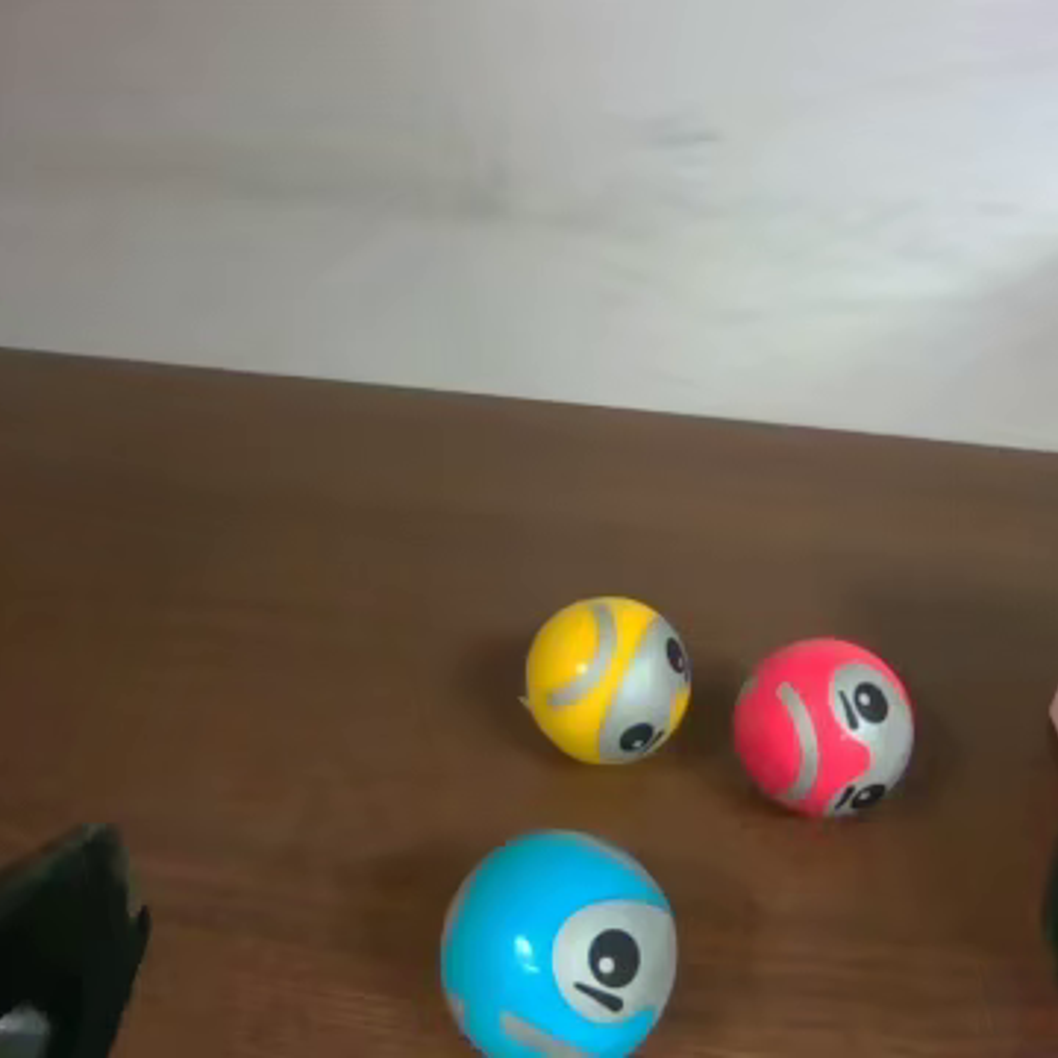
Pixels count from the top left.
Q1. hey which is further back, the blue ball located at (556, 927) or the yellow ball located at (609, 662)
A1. the yellow ball

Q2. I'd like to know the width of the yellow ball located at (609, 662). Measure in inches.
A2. about 2.2 inches

